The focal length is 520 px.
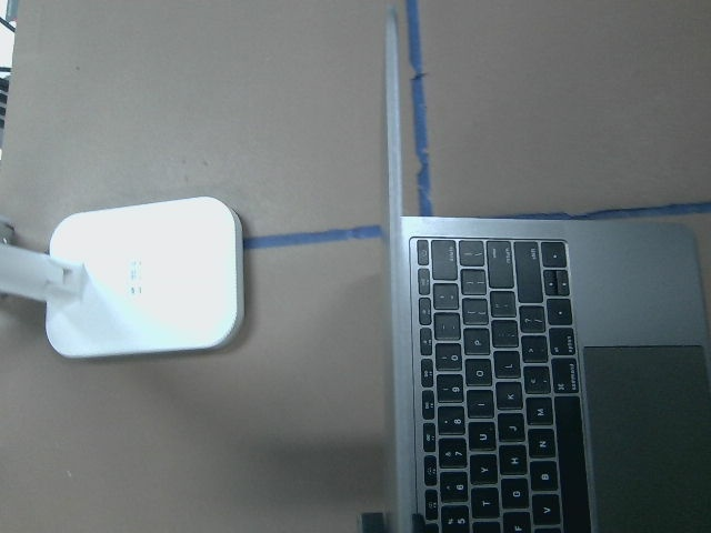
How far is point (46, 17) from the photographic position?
0.520 m

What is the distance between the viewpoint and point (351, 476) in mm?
373

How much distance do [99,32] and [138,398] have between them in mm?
353

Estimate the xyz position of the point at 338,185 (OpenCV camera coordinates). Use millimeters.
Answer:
(-14, -68, 419)

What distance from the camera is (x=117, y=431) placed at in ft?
1.373

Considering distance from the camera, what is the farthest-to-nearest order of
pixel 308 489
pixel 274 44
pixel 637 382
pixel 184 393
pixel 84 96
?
pixel 84 96 → pixel 274 44 → pixel 184 393 → pixel 308 489 → pixel 637 382

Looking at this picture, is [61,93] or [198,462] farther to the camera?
[61,93]

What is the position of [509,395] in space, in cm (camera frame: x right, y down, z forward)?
(9.1, 7.5, 30.7)

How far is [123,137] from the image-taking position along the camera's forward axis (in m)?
0.473

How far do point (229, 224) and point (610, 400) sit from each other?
299 millimetres

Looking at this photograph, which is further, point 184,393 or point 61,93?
point 61,93

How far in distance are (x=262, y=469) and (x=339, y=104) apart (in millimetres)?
297

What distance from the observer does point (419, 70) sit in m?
0.424

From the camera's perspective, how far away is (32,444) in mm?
432

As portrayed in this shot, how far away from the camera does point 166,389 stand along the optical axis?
41.7 cm

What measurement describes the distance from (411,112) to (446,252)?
0.151 m

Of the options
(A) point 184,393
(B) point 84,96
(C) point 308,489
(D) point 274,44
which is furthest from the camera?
(B) point 84,96

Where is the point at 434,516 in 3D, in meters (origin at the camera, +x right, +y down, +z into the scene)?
(0.044, 0.138, 0.289)

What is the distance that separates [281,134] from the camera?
1.441ft

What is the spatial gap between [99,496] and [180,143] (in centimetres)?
30.1

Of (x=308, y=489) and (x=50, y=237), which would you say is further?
(x=50, y=237)

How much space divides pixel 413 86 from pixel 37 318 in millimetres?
382

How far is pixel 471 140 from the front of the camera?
0.403m
